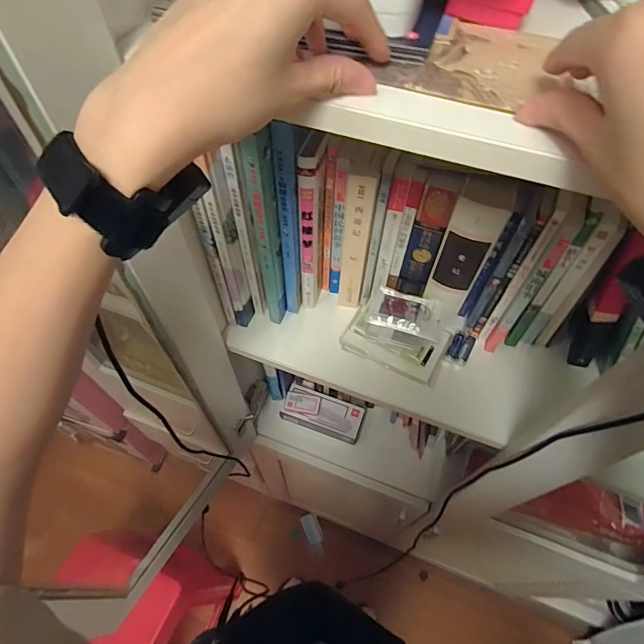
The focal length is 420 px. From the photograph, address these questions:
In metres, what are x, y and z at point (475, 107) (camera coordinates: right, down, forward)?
(0.087, -0.121, 0.235)

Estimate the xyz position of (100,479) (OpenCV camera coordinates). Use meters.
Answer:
(-0.763, 0.543, 1.432)

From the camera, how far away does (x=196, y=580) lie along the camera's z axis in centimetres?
102.0

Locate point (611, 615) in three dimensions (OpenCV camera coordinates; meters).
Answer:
(0.853, 0.864, 1.224)

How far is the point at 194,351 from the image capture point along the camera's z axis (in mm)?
525

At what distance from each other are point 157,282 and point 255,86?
11.02 inches

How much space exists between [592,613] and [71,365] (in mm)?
1673

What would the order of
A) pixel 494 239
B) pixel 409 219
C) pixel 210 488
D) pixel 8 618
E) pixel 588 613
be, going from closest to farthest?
pixel 8 618 → pixel 494 239 → pixel 409 219 → pixel 210 488 → pixel 588 613

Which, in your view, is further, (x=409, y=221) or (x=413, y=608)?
(x=413, y=608)

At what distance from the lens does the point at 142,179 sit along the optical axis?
17.8 centimetres

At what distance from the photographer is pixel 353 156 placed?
431 mm

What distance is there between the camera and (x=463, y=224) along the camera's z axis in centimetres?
43.9

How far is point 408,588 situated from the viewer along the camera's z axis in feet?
4.408

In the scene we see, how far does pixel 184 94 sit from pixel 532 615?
5.335 ft

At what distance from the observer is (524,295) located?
0.465 metres

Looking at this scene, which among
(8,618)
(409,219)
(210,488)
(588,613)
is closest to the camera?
(8,618)

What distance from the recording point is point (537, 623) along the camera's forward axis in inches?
48.92

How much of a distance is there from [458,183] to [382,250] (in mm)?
129

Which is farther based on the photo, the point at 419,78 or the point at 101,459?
the point at 101,459

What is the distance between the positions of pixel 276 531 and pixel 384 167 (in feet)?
4.362

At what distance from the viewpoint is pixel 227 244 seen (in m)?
0.452

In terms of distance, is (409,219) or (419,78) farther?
(409,219)

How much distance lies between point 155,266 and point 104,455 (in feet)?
4.330
